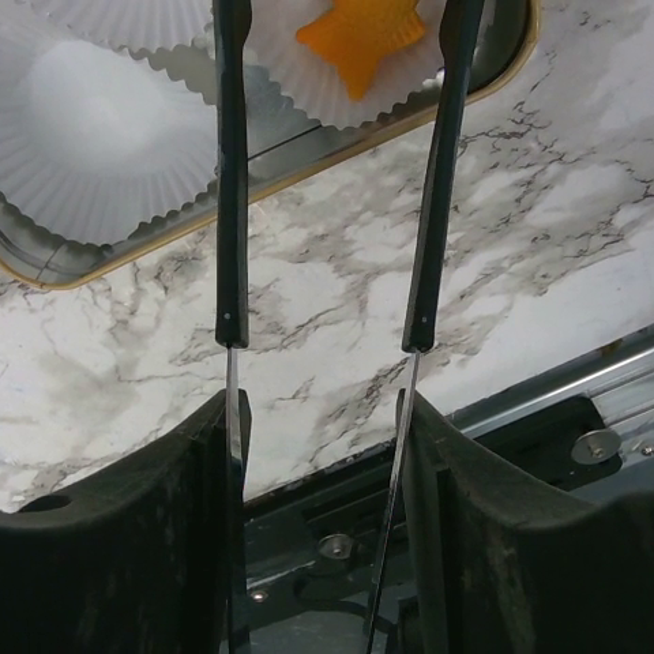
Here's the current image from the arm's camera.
Which way should the white paper cup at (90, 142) slide to get farther from the centre of the photo, right or left?
left
To move the white paper cup away from the middle of the image, do I slide it left or right?
left
